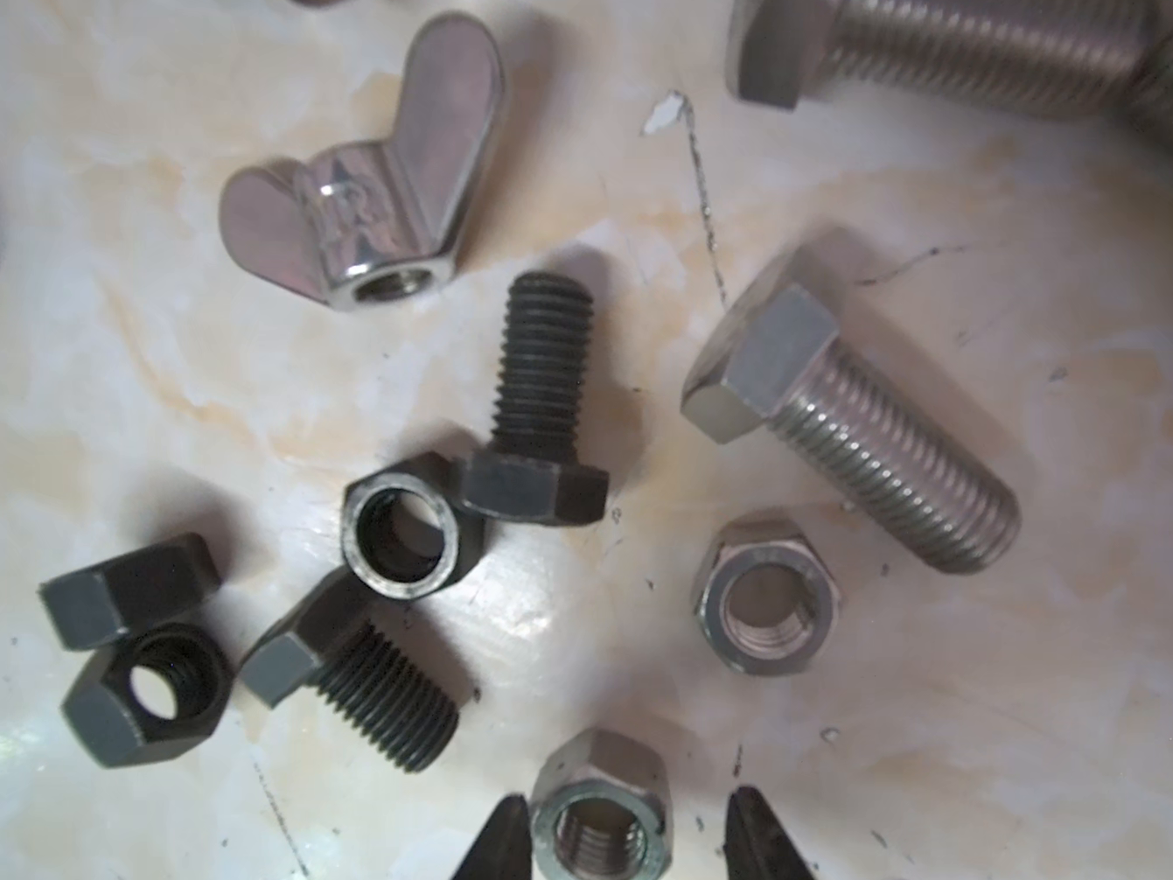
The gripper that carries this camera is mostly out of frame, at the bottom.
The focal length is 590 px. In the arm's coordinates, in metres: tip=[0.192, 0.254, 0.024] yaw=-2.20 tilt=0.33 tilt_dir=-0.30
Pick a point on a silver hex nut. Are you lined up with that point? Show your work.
Silver hex nut: at (604, 823)
Where the gripper would land: (641, 813)
Offset right in the picture ≈ -0.007 m
Offset up in the picture ≈ -0.007 m
Picture right, in the arm's axes = (cos(yaw), sin(yaw)) = (cos(-2.20), sin(-2.20)) = (-0.589, -0.808)
Picture up, in the arm's axes = (-sin(yaw), cos(yaw)) = (0.808, -0.589)
Move = offset right · picture right + offset up · picture up = -0.007 · (-0.589, -0.808) + (-0.007) · (0.808, -0.589) = (-0.002, 0.010) m
New position = tip + move = (0.192, 0.254) + (-0.002, 0.010) = (0.190, 0.264) m
Length of the move = √((-0.002)² + 0.010²) = 0.010 m
Lined up (within 0.02 m)? 0.010 < 0.02, so yes
